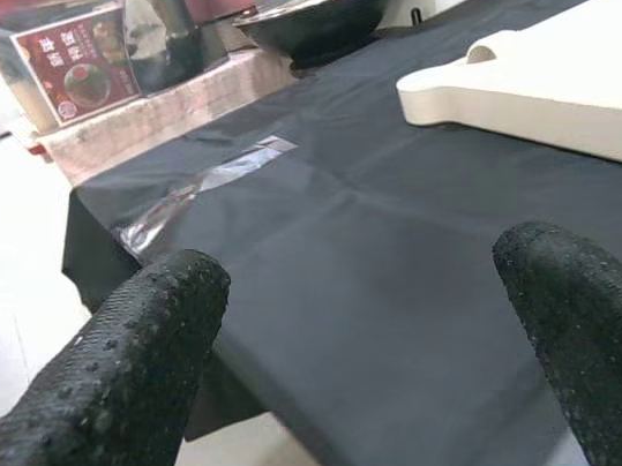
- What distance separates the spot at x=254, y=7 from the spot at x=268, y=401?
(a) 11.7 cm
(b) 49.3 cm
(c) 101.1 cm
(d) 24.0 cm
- (c) 101.1 cm
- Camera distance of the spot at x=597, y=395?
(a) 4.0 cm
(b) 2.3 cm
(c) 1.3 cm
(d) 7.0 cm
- (d) 7.0 cm
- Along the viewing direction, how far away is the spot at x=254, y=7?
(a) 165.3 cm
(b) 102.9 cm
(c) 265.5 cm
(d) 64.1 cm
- (b) 102.9 cm
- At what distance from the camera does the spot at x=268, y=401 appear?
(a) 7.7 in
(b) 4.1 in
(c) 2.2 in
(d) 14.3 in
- (a) 7.7 in
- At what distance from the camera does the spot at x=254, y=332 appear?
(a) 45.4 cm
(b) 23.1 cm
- (b) 23.1 cm
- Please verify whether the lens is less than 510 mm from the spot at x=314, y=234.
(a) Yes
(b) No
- (a) Yes
